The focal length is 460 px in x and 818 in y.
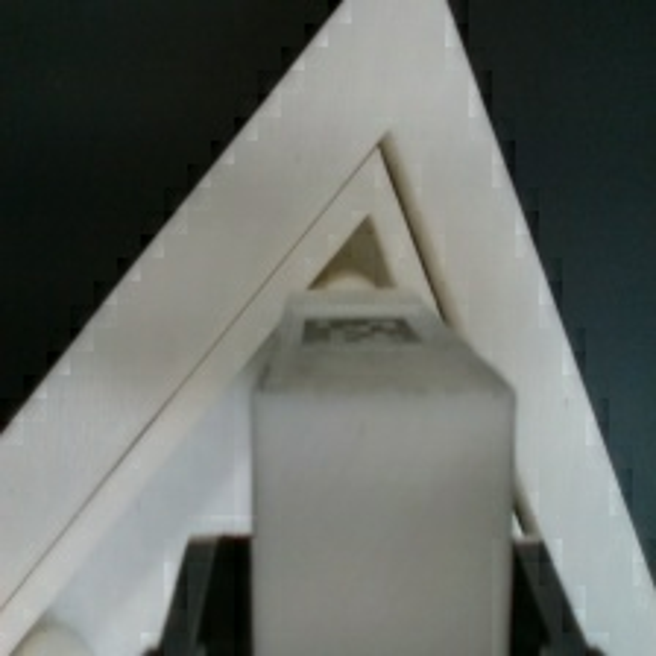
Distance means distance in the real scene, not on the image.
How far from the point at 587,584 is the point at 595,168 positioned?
0.223 ft

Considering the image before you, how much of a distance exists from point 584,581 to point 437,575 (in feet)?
0.275

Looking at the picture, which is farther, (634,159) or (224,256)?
(634,159)

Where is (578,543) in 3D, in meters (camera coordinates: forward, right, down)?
(0.122, 0.065, 0.033)

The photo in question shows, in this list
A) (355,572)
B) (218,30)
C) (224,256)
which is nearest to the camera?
(355,572)

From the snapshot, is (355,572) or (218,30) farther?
(218,30)

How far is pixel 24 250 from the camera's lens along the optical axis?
14.1 cm

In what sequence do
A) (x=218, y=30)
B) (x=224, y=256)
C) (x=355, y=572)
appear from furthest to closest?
(x=218, y=30), (x=224, y=256), (x=355, y=572)

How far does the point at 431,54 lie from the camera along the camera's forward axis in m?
0.110

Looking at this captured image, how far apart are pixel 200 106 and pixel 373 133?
0.057m

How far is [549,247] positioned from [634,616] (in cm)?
6.2

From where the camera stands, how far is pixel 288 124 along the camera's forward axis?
11.1 cm

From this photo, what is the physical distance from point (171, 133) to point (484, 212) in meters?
0.091

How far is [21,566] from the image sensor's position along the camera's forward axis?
120 millimetres

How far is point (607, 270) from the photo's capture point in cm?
14.2

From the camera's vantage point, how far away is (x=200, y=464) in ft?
0.471

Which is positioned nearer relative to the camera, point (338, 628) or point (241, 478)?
point (338, 628)

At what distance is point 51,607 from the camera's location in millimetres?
147

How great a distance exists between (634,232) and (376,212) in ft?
0.279

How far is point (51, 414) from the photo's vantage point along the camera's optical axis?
0.117 m

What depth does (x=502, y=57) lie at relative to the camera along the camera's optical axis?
0.137 meters

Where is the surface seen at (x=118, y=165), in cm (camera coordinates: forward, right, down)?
(13.9, -6.4, -2.7)

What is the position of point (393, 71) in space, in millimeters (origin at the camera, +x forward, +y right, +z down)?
(110, 15, -34)
